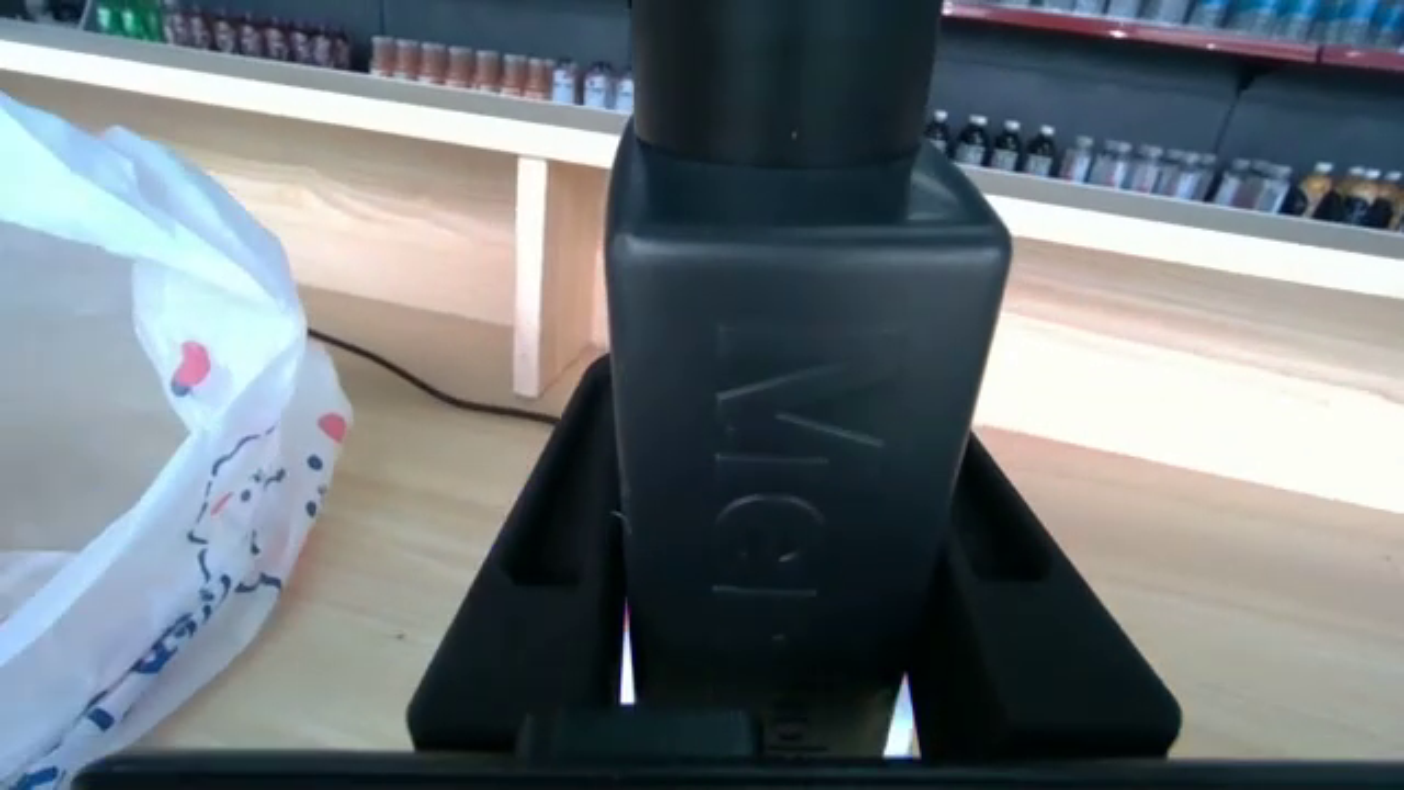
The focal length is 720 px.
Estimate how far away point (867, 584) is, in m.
0.080
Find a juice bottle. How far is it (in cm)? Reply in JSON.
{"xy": [1040, 156], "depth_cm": 157.8}
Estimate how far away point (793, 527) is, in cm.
7.5
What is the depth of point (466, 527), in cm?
34.6
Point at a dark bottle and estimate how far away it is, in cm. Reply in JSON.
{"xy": [806, 240], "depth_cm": 6.0}
